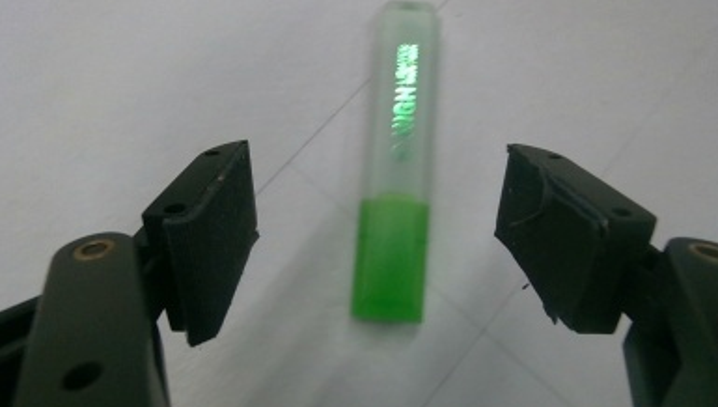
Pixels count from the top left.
Question: Camera distance of the green highlighter at (394, 172)?
Answer: 5.9 inches.

Question: Find the real distance, not the image one, between point (118, 144) and the green highlighter at (394, 172).
Answer: It's about 4.3 inches.

Question: Could you work out the distance between point (372, 363) and point (431, 385)?
Answer: Somewhere around 0.8 inches.

Question: Point (483, 299) from point (396, 116), distance?
Answer: Around 2.9 inches.

Question: Does the gap between the lens and point (493, 60) exceed 10 inches? Reply YES or NO.
Answer: NO.

Question: Of the two, point (118, 144) and point (372, 363), which is closest to the camera?
Answer: That's point (372, 363).

Question: Along the viewing direction, how far away is point (662, 122)?
Answer: Roughly 6.1 inches.

